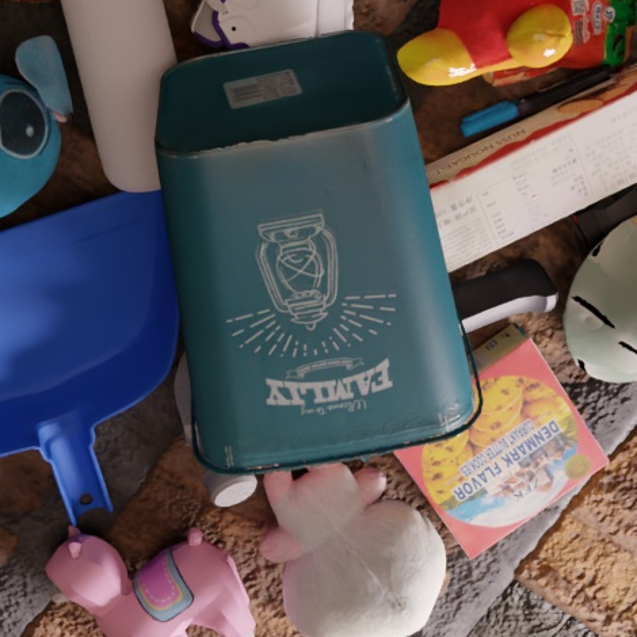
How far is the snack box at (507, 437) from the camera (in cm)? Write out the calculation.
Opposite edges: (421, 492), (564, 389)
Real span ≈ 14.5 cm
Apparent span = √((564 − 421)² + (492 − 389)²) = 176 px
Focal length ≈ 1240 px
Distance = focal length × real span ÷ apparent span = 1240 × 14.5 ÷ 176 = 102.2 cm
